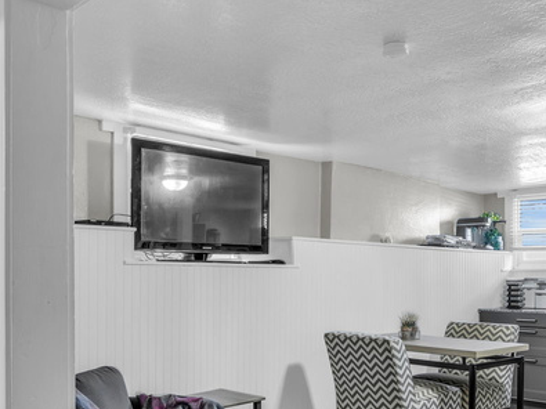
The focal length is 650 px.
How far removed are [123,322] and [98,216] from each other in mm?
755

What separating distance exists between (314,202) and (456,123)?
5.14 feet

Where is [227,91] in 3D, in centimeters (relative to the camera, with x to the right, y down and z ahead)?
(-24, -58, 354)

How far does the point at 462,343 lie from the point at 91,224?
8.59 feet

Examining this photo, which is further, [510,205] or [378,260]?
[510,205]

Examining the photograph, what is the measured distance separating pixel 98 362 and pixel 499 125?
281 cm

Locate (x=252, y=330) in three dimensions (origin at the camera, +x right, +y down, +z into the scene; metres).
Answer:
(-0.14, 0.88, 4.39)

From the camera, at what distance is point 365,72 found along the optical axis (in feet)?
10.5

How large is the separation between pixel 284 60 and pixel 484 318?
428 cm

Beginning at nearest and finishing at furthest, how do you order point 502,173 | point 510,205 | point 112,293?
point 112,293 → point 502,173 → point 510,205

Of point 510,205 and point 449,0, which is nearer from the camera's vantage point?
point 449,0

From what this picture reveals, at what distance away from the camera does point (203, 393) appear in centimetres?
401

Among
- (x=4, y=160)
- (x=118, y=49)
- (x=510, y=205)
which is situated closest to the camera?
(x=4, y=160)

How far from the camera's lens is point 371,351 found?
408cm

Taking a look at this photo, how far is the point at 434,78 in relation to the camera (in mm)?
3269

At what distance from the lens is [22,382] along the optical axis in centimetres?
150

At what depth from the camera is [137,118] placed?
4149 mm

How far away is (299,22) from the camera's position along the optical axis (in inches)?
103

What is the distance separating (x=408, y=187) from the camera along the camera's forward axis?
6.16m

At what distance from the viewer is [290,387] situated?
461cm

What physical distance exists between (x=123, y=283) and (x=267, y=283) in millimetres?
1143

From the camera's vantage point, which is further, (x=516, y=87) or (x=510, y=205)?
(x=510, y=205)

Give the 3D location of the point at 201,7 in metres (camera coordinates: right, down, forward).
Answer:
(-0.26, -0.70, 2.49)
